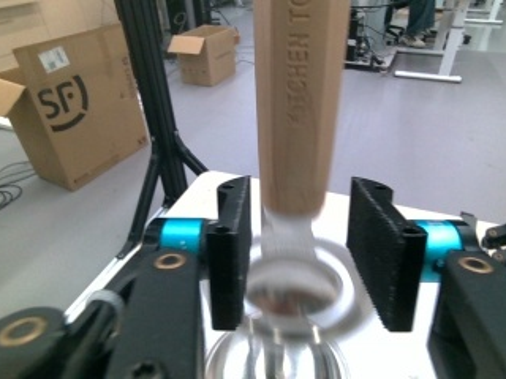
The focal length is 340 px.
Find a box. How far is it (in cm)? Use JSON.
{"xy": [65, 97], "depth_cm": 144.3}
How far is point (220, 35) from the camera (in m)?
2.680
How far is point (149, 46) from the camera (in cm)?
114.4
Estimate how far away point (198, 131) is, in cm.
213.2
